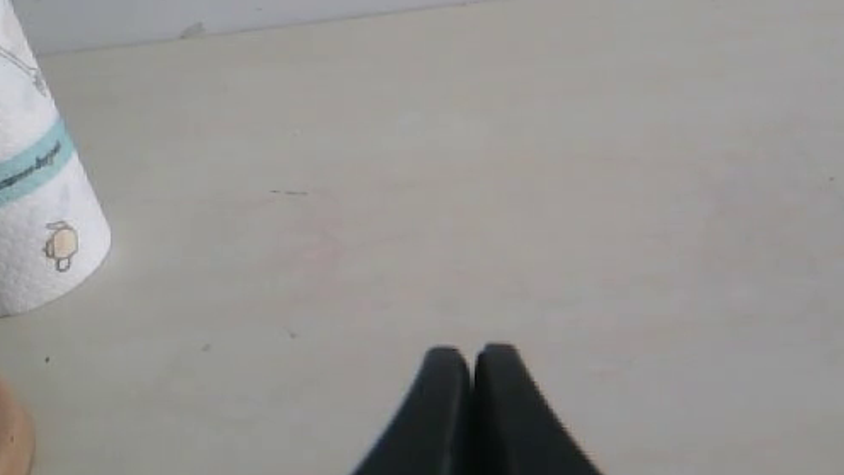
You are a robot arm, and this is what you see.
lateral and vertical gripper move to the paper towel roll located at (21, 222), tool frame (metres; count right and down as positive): -0.211, 0.084
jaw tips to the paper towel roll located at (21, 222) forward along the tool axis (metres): 0.269
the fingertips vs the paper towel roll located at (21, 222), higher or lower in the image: lower
